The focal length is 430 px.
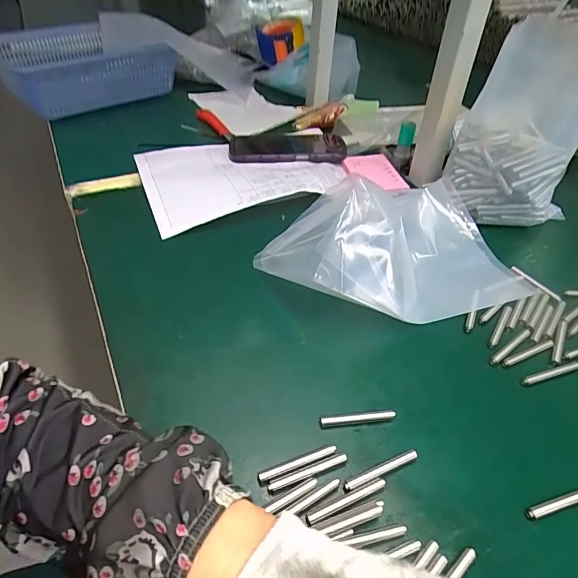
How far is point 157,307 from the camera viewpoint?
0.429 meters

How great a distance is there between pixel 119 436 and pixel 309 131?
61.0cm

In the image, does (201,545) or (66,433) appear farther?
(66,433)

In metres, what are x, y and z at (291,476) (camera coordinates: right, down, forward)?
(0.002, 0.129, 0.297)

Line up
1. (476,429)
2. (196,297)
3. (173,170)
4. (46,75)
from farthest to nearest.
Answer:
1. (46,75)
2. (173,170)
3. (196,297)
4. (476,429)

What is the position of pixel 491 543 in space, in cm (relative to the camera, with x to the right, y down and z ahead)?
(13.0, 16.4, 28.0)

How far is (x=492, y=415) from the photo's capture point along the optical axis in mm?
352

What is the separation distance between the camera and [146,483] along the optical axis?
0.205m

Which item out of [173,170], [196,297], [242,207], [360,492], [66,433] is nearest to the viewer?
[66,433]

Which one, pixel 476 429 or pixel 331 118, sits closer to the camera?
pixel 476 429

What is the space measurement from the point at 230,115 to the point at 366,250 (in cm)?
54.7

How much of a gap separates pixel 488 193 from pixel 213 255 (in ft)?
1.086

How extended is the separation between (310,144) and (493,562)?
2.046 ft

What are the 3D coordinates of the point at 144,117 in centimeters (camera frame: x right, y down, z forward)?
(-27.4, -32.6, 82.5)

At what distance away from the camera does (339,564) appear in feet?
0.652

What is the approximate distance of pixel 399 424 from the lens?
337 mm

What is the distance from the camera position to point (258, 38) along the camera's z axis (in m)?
1.048

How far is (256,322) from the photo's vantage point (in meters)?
0.411

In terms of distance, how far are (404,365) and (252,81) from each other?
2.484ft

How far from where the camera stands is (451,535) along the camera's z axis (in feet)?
0.917

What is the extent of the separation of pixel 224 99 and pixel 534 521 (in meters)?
0.835

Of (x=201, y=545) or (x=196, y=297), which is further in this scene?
(x=196, y=297)

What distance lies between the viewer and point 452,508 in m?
0.294
